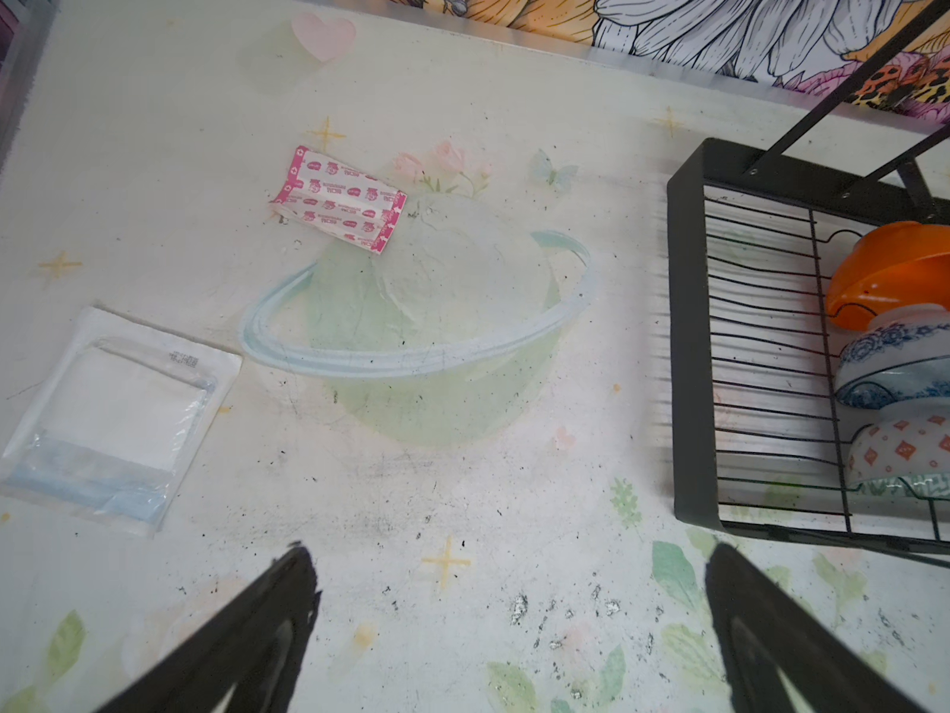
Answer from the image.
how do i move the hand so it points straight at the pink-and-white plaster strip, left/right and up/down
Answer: 133 mm to the left / 40 mm up
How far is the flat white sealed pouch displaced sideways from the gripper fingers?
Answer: 251 mm to the left
